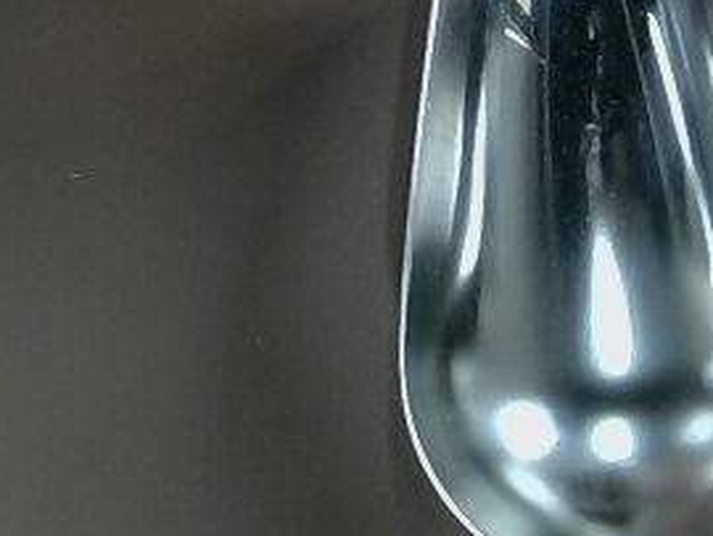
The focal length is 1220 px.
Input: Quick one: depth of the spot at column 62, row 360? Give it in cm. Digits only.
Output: 31.3
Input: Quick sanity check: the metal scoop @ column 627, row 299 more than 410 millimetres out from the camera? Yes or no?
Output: no
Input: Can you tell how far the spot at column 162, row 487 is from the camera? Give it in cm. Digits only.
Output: 32.0
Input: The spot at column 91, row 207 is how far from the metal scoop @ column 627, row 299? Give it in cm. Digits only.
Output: 13.1
